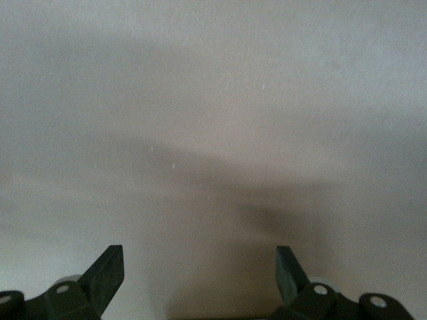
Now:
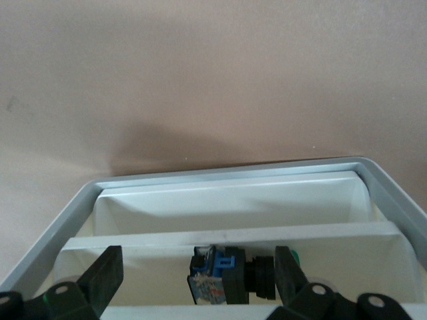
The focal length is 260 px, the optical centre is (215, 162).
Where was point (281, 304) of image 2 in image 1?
on the gripper
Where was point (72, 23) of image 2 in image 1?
[158, 224]
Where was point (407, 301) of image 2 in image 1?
out of view
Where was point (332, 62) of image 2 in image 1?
[354, 254]
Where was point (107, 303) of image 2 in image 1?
on the gripper
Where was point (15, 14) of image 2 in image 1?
[116, 217]
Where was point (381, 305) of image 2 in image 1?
on the gripper
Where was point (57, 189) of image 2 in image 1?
out of view
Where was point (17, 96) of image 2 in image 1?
hidden
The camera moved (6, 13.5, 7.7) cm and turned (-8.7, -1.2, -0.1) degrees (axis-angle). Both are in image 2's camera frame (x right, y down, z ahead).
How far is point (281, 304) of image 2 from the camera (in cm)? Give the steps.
Match in image 1: it moves with the camera, so can't triangulate
Estimated depth ≈ 18.5 cm
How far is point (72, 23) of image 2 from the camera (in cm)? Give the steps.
Match in image 1: (158, 224)
Lens distortion: small
With the camera's turn undone = (158, 224) rotated by (8.7, 1.2, 0.1) degrees = (165, 183)
Disparity in y = 183 − 23 = 160 px
Pixels from centre = 183 − 162 = 21 px
Depth = (focal length × move down − pixels from centre × move ahead) ÷ disparity = (260 × 13.5 − 21 × 7.7) ÷ 160 = (3510 − 161.7) ÷ 160 = 3348.3 ÷ 160 = 20.9 cm
